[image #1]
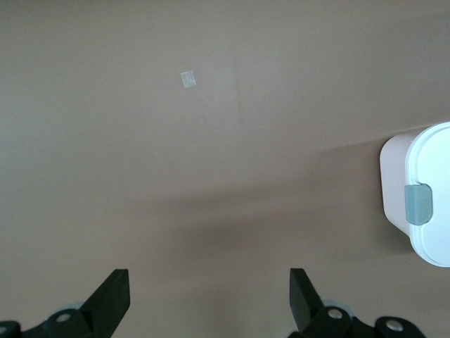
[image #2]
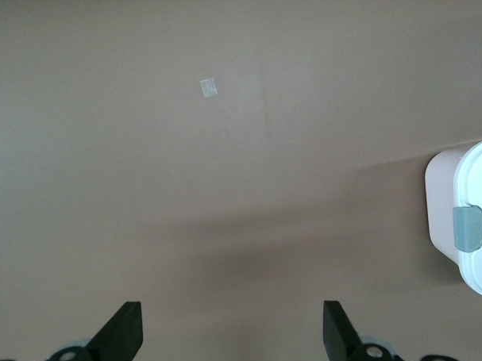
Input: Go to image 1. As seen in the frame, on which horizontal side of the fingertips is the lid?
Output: right
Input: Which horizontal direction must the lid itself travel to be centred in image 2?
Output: left
